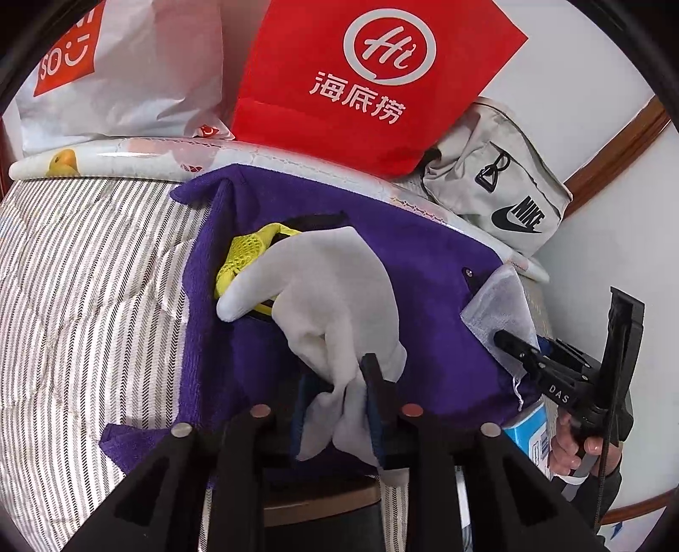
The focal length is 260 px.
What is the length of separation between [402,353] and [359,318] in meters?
0.049

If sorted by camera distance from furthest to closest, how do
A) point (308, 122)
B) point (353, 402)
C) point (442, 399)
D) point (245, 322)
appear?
point (308, 122) → point (442, 399) → point (245, 322) → point (353, 402)

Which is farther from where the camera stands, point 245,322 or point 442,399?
point 442,399

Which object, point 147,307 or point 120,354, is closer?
point 120,354

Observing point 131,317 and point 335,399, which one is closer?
point 335,399

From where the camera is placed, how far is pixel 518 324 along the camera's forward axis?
8.81 inches

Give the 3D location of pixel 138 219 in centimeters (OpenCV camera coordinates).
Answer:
(-15.7, -4.8, 15.8)

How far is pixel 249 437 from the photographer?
5.9 cm

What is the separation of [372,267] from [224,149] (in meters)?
0.157

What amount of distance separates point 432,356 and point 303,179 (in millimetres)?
188

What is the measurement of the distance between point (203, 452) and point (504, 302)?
0.281m

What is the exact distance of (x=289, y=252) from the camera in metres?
0.120

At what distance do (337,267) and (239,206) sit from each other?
10.3 centimetres

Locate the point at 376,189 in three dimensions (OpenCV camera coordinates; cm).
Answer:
(3.6, -8.4, 24.0)

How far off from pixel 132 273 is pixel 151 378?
75mm

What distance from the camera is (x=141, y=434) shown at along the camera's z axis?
9.2 centimetres

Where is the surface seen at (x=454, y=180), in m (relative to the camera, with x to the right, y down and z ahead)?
(0.154, -0.131, 0.311)

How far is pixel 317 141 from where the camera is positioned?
0.256 metres

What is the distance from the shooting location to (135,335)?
0.412 ft

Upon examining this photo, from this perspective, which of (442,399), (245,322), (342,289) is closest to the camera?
(342,289)

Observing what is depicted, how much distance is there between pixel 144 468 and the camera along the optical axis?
40 mm

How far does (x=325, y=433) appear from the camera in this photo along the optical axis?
101 millimetres

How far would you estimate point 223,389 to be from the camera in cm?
11.8
